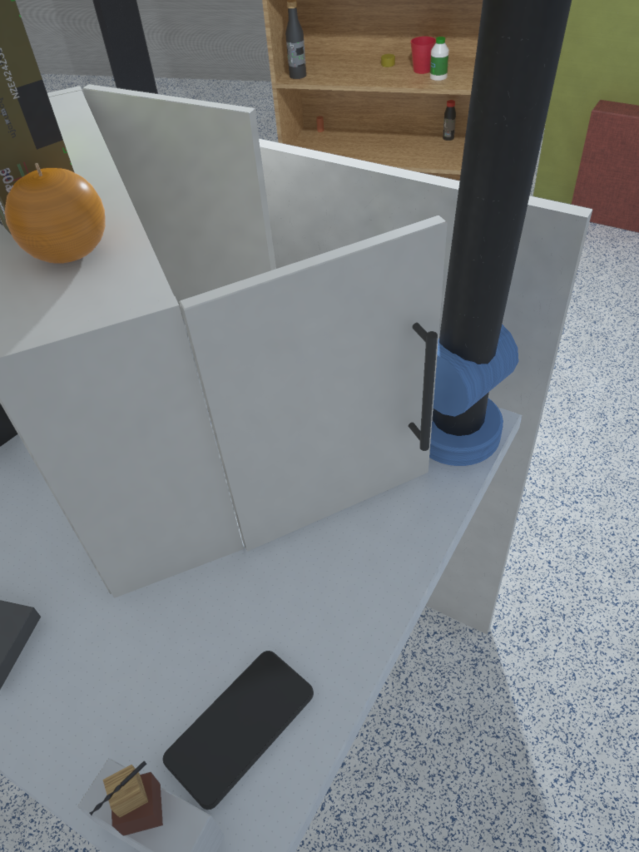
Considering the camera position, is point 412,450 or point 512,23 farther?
point 412,450

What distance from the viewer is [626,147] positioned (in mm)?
2434

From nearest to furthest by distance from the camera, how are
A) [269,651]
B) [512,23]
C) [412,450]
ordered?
[512,23], [269,651], [412,450]

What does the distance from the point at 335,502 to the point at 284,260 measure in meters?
0.453

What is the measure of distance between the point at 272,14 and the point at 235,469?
2.073 meters

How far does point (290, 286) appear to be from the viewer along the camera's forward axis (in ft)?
1.959

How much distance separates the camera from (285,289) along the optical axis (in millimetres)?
597

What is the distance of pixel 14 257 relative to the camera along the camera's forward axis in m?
0.635

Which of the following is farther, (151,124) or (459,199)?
(151,124)

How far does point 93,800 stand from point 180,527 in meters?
0.272

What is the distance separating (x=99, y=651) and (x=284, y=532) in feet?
0.799

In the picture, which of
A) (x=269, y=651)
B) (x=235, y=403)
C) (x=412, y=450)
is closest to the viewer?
(x=235, y=403)

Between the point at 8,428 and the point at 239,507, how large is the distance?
1.357 ft

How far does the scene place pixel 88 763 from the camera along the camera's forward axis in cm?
67.9

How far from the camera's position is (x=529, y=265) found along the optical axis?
0.885m

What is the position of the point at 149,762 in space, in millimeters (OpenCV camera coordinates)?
(-166, 327, 675)

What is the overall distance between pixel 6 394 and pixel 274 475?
293 mm

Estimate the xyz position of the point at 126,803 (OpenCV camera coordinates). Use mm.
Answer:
(-150, 293, 539)

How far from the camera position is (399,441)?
81.9cm

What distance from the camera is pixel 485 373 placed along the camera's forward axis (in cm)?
80.1

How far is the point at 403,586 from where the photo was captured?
0.786m

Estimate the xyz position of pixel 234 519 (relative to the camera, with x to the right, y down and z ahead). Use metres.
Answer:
(-0.097, 0.106, 0.788)

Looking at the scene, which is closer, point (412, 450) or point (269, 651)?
point (269, 651)
